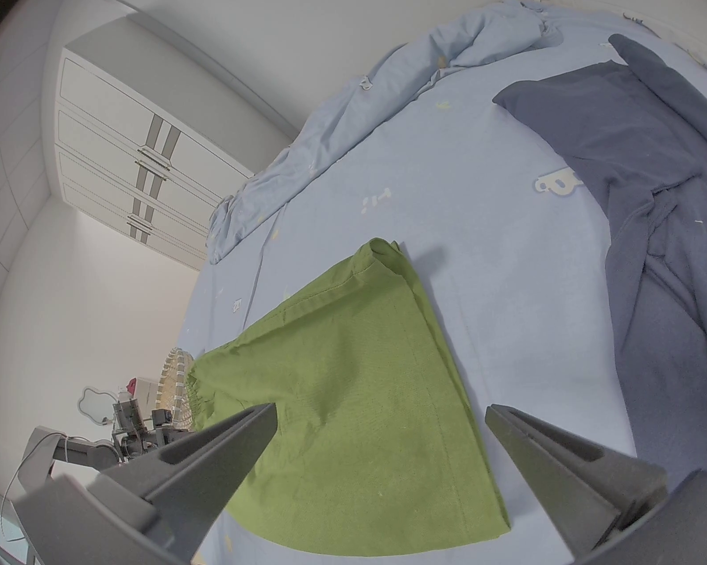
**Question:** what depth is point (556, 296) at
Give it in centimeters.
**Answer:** About 12.3 cm.

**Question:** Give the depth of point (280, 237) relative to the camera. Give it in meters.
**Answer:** About 0.501 m.

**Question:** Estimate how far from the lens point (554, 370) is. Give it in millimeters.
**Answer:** About 106 mm.

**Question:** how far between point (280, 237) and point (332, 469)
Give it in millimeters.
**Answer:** About 450 mm.

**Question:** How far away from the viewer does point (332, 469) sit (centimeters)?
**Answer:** About 16.0 cm.

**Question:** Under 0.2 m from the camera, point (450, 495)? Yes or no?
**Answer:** Yes.

